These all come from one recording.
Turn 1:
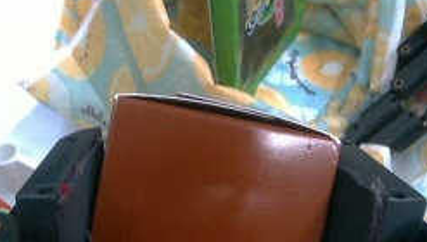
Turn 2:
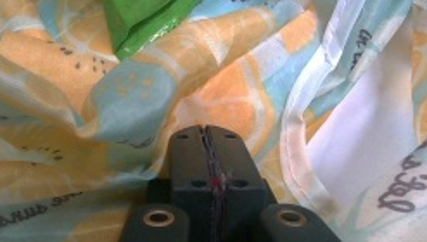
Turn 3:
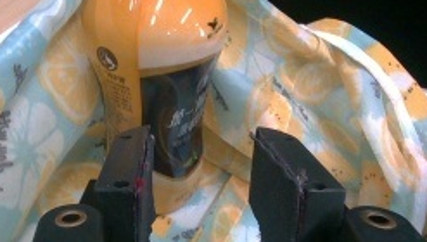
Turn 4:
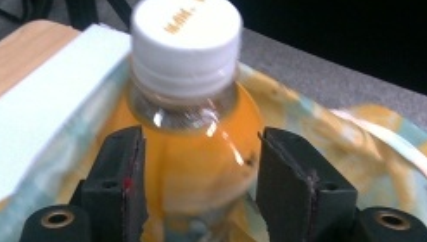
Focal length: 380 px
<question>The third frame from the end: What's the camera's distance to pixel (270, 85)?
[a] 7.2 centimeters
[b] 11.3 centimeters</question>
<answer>b</answer>
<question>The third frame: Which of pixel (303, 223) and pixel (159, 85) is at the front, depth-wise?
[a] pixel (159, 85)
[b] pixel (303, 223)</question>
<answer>b</answer>
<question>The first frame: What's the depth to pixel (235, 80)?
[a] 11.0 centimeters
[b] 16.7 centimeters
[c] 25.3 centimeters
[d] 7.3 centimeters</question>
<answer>c</answer>
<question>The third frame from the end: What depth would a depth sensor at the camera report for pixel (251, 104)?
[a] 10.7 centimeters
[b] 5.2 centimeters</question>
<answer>a</answer>
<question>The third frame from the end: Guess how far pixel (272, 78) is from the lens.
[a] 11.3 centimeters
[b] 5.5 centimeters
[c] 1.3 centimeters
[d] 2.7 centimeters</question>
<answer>a</answer>
